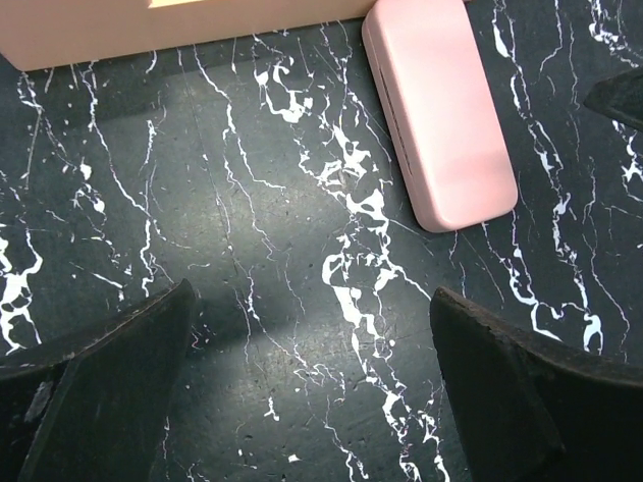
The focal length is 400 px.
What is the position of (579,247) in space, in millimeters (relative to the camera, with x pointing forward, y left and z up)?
(323, -208, -5)

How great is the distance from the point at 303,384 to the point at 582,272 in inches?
9.50

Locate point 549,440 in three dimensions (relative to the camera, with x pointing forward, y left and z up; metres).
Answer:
(0.074, -0.042, -0.037)

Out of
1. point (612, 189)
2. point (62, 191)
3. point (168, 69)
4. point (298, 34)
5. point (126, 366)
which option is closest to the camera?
point (126, 366)

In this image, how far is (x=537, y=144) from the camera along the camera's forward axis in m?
0.320

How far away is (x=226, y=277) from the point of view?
0.249 m

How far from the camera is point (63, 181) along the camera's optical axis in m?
0.229

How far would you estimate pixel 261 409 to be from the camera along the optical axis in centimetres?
24.9

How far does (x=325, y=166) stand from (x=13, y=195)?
0.610ft

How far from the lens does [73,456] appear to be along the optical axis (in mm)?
76

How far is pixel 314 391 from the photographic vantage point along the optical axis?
25.9cm

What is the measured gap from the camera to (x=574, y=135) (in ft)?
1.083

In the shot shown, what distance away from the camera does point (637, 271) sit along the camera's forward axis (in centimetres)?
33.8

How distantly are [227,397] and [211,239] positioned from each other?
0.098 metres

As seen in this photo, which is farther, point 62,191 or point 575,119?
point 575,119

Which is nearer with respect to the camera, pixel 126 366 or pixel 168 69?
pixel 126 366

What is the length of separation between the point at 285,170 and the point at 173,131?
0.074 metres

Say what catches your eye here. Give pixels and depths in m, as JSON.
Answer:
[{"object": "case", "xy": [439, 108], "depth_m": 0.263}]
